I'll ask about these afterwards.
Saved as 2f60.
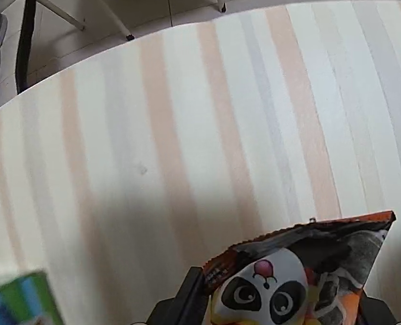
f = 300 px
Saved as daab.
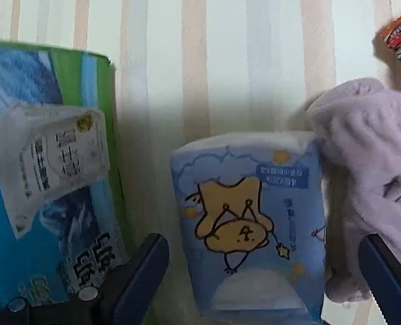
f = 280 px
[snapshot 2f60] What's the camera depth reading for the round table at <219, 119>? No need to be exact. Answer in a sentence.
The distance between the lens and the round table at <219, 119> is 7 in.
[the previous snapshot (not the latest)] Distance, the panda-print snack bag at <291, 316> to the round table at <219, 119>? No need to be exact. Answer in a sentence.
The estimated distance from the round table at <219, 119> to the panda-print snack bag at <291, 316> is 5 in.
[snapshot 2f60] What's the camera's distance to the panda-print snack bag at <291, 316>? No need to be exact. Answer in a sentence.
The panda-print snack bag at <291, 316> appears at a camera distance of 3 in.
